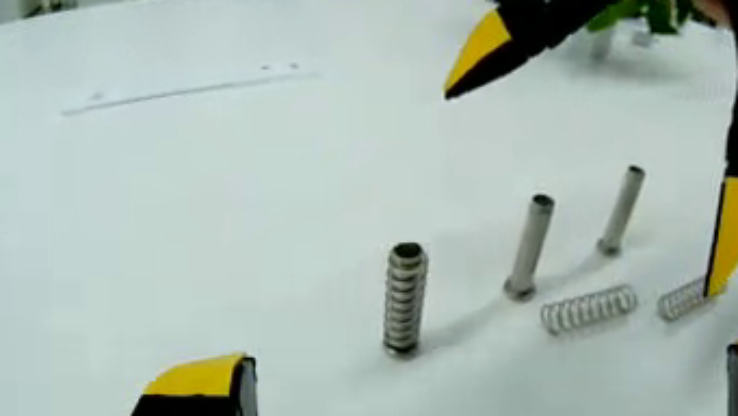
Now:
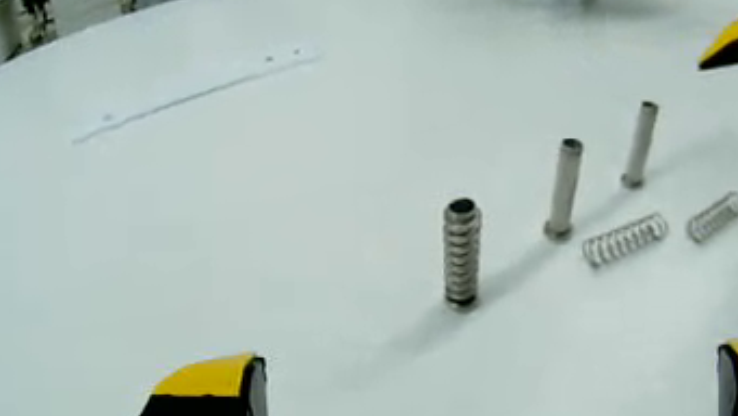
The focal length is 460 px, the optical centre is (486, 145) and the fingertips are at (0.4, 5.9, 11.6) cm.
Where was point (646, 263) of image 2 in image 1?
[609, 336]
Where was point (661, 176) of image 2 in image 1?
[638, 246]
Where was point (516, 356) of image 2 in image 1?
[450, 415]
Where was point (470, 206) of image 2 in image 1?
[417, 251]
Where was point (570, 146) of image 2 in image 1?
[540, 202]
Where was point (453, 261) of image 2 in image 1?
[394, 306]
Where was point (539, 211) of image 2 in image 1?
[502, 266]
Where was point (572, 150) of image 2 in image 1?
[541, 207]
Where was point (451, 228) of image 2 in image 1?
[395, 272]
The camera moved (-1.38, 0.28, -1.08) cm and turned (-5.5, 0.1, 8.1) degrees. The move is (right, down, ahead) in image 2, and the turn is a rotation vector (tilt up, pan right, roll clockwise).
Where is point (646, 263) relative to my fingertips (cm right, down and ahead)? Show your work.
Match in image 1: (609, 336)
Lens distortion: large, but it has little effect on this depth
Without the rotation = (609, 336) rotated by (5.5, -0.1, -8.1) degrees = (626, 268)
Disparity in x = 626 − 646 = -20 px
Pixels from centre = 626 − 486 = 140 px
Depth = (focal length × move right − pixels from centre × move ahead) ÷ disparity = (460 × (-1.38) − 140 × (-1.08)) ÷ (-20) = (-634.8 − (-151.2)) ÷ (-20) = -483.6 ÷ (-20) = 24.2 cm
Right of the camera ≈ 9.0 cm
Down from the camera ≈ 6.7 cm
Offset = (right, down, depth) − fingertips = (9.0, 6.7, 24.2) − (0.4, 5.9, 11.6) = (8.6, 0.8, 12.6) cm
Would the fingertips close on that exact spot? no
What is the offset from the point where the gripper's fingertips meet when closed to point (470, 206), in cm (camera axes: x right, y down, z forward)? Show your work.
Match in image 1: (417, 251)
Lens distortion: small
Without the rotation = (417, 251) rotated by (5.5, -0.1, -8.1) degrees = (430, 214)
Disparity in x = 430 − 470 = -40 px
Pixels from centre = 430 − 486 = -56 px
Depth = (focal length × move right − pixels from centre × move ahead) ÷ disparity = (460 × (-1.38) − (-56) × (-1.08)) ÷ (-40) = (-634.8 − 60.48) ÷ (-40) = -695.28 ÷ (-40) = 17.4 cm
Right of the camera = (x − centre x) × depth ÷ focal length = (470 − 486) × 17.4 ÷ 460 = -0.6 cm
Down from the camera = (y − centre y) × depth ÷ focal length = (206 − 145) × 17.4 ÷ 460 = 2.3 cm
Offset = (right, down, depth) − fingertips = (-0.6, 2.3, 17.4) − (0.4, 5.9, 11.6) = (-1.0, -3.6, 5.8) cm
Would the fingertips close on that exact spot? no
